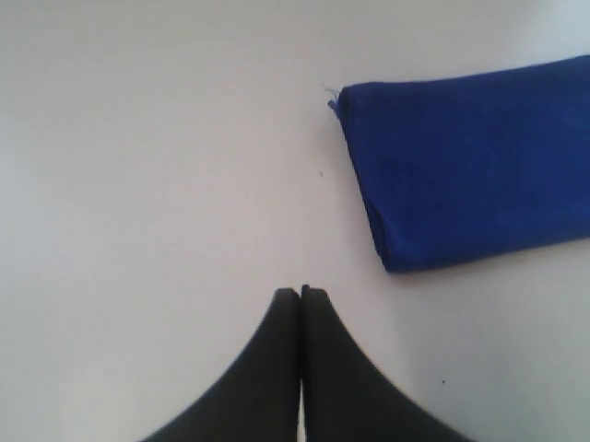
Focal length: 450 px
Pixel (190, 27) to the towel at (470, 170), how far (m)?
Around 0.324 meters
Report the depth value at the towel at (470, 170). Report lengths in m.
Around 0.385 meters
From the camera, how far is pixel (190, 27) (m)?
Around 0.490 meters
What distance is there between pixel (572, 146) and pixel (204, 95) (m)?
Around 0.336 meters
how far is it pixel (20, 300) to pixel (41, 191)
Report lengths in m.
Around 0.096 meters
